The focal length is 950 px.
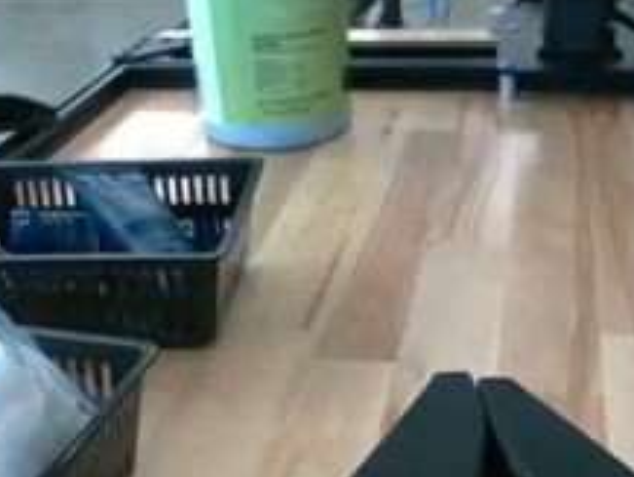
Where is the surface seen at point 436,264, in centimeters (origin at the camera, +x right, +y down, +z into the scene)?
(6.3, 1.4, 48.9)

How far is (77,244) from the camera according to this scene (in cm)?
44.8

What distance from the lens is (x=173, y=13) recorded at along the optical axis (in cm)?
467.7

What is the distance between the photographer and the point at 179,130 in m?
0.700

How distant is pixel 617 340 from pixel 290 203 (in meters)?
0.229

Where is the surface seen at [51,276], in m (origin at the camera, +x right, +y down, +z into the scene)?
(-0.113, 0.017, 0.413)

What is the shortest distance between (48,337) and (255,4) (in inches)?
12.59

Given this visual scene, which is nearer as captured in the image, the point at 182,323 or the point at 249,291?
the point at 182,323

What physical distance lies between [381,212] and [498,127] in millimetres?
156

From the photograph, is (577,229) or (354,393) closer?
(354,393)

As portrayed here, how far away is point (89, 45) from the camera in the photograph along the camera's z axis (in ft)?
13.902

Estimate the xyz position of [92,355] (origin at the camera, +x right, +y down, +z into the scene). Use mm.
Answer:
(-81, 43, 349)

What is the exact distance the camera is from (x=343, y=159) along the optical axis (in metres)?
0.630

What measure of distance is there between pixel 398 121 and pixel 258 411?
34.7 centimetres

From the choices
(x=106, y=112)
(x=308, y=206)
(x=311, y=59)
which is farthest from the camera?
(x=106, y=112)

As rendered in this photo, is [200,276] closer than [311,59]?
Yes

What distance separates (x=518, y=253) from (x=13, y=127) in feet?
1.192

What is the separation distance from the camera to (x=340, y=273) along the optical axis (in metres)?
0.488

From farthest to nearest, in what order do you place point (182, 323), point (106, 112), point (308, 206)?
1. point (106, 112)
2. point (308, 206)
3. point (182, 323)

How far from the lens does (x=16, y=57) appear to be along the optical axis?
13.682 feet

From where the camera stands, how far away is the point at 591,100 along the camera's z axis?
697 mm

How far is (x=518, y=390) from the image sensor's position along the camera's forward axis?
3.91 inches

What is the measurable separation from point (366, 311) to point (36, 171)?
0.190 metres
